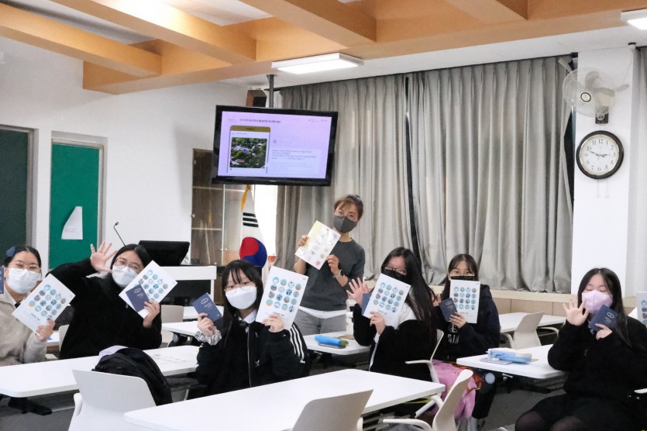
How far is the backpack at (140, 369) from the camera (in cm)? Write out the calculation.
Endpoints: (98, 360), (172, 401)
Actual span ≈ 34.1 cm
Span in the image = √((172 − 98)² + (401 − 360)²) = 85 px
Focal length ≈ 750 px
Distance = focal length × actual span ÷ span in the image = 750 × 34.1 ÷ 85 = 300.9 cm
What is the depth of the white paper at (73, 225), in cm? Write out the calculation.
Endpoints: (75, 206), (75, 240)
Actual span ≈ 31.8 cm
Span in the image = 240 − 206 = 34 px
Distance = focal length × actual span ÷ span in the image = 750 × 31.8 ÷ 34 = 701.5 cm
